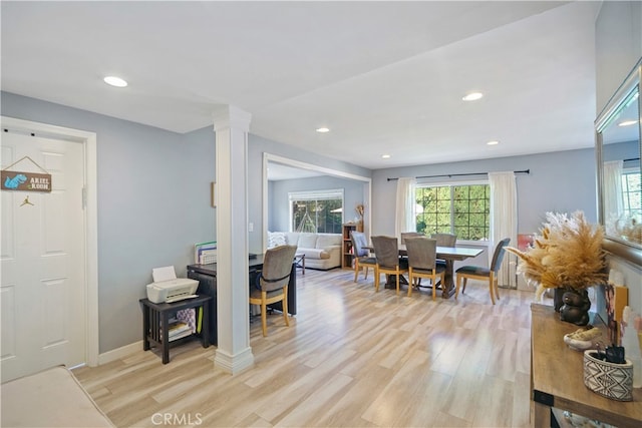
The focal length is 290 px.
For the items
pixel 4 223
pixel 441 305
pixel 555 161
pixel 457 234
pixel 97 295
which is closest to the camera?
pixel 4 223

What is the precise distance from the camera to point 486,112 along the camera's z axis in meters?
3.07

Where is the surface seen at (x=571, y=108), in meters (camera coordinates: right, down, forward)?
(2.57, -1.08, 3.00)

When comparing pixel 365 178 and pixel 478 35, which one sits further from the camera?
pixel 365 178

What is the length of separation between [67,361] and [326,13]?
130 inches

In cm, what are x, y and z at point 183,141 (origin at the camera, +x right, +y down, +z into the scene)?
(-153, -80, 324)

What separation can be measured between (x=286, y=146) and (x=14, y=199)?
308 centimetres

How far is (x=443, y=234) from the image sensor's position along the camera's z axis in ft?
18.6

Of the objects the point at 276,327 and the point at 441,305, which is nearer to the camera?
the point at 276,327

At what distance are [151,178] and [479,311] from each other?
4345mm

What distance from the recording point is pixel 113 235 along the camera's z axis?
269 centimetres

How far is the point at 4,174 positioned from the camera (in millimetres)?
2178

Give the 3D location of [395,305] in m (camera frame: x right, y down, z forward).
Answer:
(1.08, 1.32, 4.21)

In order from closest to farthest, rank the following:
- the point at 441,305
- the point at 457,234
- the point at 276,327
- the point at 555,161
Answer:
the point at 276,327 → the point at 441,305 → the point at 555,161 → the point at 457,234

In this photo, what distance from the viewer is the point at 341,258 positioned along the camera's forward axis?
7.12 meters

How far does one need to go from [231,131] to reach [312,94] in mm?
807

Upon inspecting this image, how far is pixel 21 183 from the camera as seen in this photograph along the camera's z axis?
2.26 m

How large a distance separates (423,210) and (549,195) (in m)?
2.22

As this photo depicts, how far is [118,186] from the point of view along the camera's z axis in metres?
2.73

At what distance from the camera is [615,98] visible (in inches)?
47.6

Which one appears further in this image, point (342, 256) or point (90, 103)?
point (342, 256)

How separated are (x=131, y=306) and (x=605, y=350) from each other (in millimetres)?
3366

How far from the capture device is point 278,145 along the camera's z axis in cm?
440
